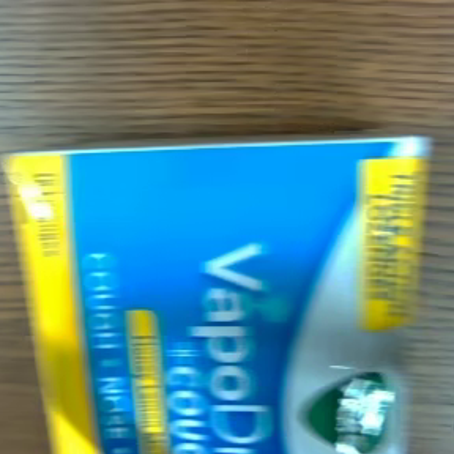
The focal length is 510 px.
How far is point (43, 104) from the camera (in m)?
0.126
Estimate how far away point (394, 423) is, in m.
0.106
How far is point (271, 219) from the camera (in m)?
0.097
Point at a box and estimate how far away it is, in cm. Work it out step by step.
Location: (221, 256)
Edges: (32, 318), (412, 318)
Span in the image = 412 − 32 = 380 px
True span ≈ 7.7 cm
Distance = focal length × true span / span in the image = 510 × 7.7 / 380 = 10.3 cm
